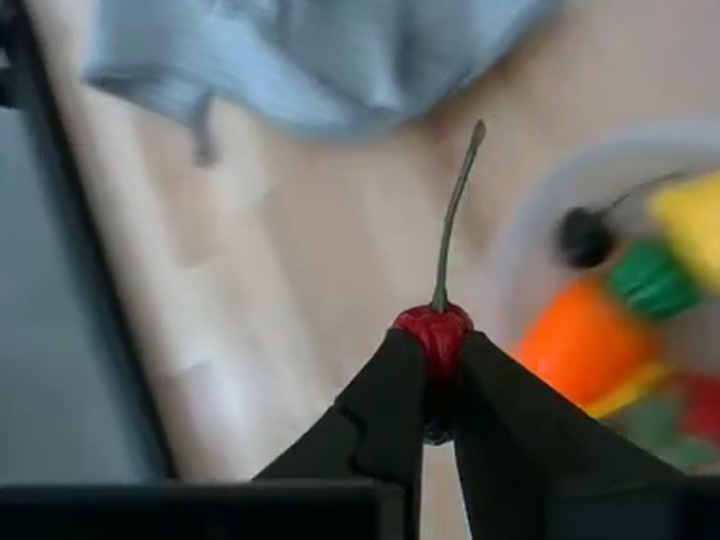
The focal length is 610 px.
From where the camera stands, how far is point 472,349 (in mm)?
96

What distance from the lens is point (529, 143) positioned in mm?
300

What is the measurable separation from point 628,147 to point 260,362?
0.259m

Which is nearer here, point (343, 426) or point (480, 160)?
point (343, 426)

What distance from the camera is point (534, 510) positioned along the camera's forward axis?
0.200ft

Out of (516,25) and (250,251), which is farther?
(250,251)

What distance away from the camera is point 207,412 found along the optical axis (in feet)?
1.428

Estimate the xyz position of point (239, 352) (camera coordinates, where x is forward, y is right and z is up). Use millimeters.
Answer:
(418, -81, -56)

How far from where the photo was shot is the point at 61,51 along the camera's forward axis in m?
0.494

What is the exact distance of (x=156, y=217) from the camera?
45.7 centimetres

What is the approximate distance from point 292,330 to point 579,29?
0.783 ft

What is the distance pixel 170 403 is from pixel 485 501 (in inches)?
16.38

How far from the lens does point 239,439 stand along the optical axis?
16.55 inches

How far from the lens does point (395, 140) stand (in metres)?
0.343

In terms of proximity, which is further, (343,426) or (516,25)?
(516,25)

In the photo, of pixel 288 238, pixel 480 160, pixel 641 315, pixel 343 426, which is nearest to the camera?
pixel 343 426

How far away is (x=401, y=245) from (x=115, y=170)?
262 mm

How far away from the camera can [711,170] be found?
255 mm

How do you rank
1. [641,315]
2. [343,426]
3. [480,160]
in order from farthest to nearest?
[480,160] → [641,315] → [343,426]

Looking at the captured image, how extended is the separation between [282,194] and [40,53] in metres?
0.274

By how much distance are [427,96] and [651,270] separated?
0.143 metres

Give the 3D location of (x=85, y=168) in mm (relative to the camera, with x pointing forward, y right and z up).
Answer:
(497, -223, 83)

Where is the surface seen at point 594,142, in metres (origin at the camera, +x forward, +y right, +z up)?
(0.283, 0.111, 0.061)
